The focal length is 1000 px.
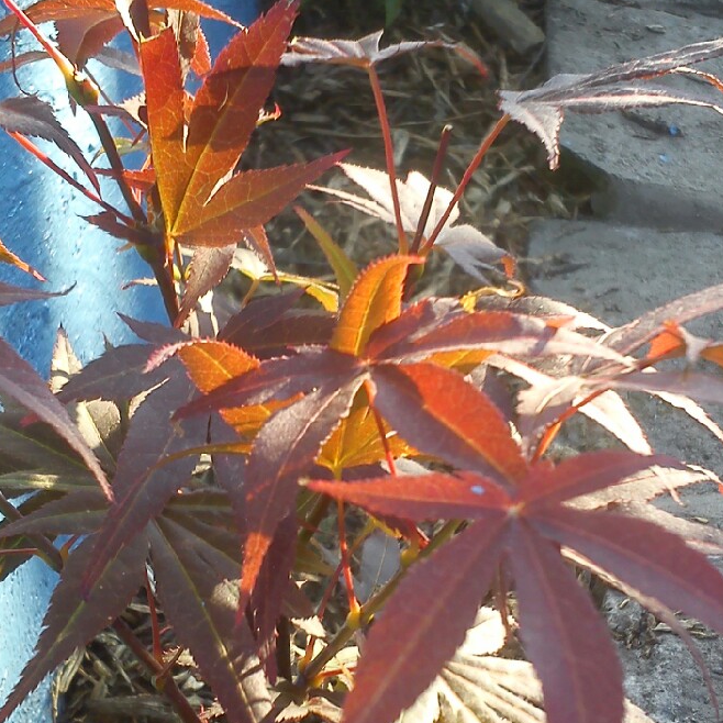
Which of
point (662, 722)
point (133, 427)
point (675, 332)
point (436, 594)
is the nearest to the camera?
point (436, 594)

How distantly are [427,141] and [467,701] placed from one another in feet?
5.79

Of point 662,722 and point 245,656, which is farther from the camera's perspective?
point 662,722

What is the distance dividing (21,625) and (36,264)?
420mm

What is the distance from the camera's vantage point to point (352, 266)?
2.34 feet

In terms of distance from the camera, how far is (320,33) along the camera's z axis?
97.3 inches

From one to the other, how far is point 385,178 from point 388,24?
1604 millimetres

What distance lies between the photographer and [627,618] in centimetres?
124

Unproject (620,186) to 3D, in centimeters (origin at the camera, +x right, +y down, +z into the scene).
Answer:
(57, -38, 220)

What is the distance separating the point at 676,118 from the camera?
2439mm

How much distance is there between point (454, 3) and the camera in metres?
2.64

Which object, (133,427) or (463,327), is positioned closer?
(463,327)

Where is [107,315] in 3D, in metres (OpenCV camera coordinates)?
(-0.36, -0.06, 1.43)

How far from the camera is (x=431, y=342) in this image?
48 cm

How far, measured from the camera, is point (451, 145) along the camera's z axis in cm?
231

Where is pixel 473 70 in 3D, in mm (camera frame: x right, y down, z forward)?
(276, -718, 2496)

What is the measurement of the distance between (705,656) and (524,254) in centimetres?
110

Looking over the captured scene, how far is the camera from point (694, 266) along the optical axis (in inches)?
79.6

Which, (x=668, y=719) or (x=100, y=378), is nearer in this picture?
(x=100, y=378)

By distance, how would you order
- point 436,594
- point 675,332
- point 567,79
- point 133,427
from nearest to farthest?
point 436,594
point 675,332
point 133,427
point 567,79

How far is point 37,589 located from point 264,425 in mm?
822

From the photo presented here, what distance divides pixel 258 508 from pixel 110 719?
93 centimetres

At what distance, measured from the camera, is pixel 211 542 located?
0.69 metres
